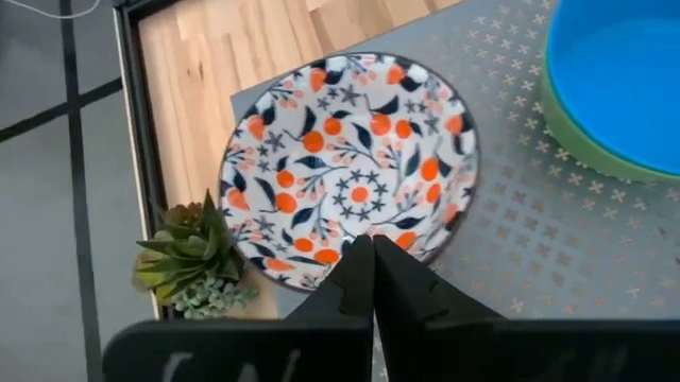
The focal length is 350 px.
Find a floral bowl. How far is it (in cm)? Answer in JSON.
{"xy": [351, 163], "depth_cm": 20.2}
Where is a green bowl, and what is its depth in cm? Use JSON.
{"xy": [610, 165], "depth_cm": 16.1}
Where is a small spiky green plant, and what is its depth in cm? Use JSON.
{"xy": [189, 254], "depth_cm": 30.5}
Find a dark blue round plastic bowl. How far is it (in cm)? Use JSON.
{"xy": [614, 36], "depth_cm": 18.5}
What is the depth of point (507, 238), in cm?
19.7
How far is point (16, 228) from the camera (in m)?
1.59
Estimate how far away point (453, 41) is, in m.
0.23
